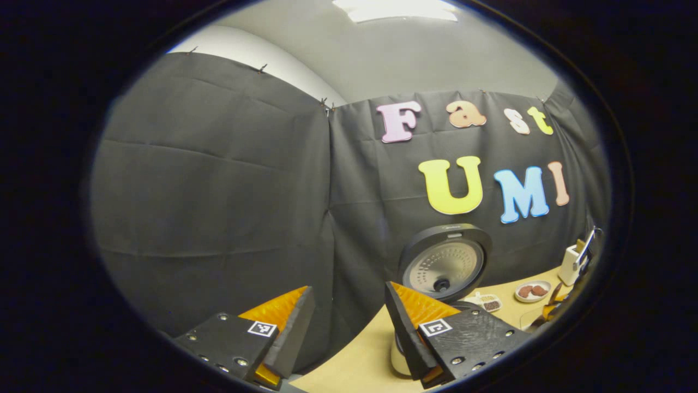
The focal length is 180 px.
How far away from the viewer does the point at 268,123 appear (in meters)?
0.78

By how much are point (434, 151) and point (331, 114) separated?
0.89m

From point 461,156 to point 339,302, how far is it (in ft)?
4.18

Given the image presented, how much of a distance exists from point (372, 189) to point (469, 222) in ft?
1.99

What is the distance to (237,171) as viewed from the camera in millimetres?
598

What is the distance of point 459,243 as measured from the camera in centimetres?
34.1

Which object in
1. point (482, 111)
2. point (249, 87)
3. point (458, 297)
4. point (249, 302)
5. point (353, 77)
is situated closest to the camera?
point (458, 297)

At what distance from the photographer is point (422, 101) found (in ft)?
3.33

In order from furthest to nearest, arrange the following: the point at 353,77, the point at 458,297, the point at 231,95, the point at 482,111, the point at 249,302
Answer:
the point at 353,77 → the point at 482,111 → the point at 231,95 → the point at 249,302 → the point at 458,297

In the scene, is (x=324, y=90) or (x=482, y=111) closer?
(x=482, y=111)

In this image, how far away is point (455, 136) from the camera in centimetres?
87.4

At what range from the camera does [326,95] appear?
2453mm

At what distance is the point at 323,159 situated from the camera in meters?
1.14

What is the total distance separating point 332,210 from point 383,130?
686mm

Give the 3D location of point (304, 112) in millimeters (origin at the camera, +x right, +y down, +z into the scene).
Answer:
(-307, -670, 1065)

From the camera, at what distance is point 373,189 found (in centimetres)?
101.8

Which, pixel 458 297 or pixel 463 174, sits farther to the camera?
pixel 463 174

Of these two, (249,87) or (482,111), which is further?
(482,111)

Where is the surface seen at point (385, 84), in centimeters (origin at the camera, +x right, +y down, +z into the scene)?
(67.4, -227.8, 246.6)

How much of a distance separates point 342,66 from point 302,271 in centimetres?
308.1

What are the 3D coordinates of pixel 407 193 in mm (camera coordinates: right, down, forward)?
(332, -21, 932)

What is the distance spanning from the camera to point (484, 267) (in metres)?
0.31

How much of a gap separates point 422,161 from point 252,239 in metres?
0.98
